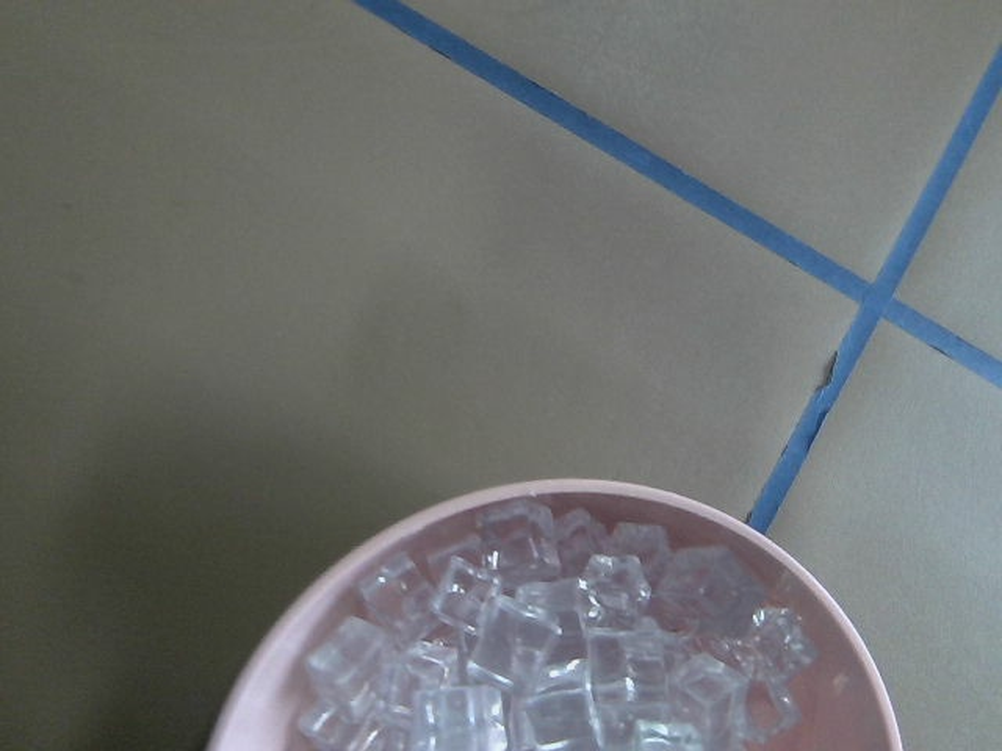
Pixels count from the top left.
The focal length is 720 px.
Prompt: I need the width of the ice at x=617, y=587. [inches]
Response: Approximately 0.9 in.

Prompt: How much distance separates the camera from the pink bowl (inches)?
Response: Looks like 8.9 in.

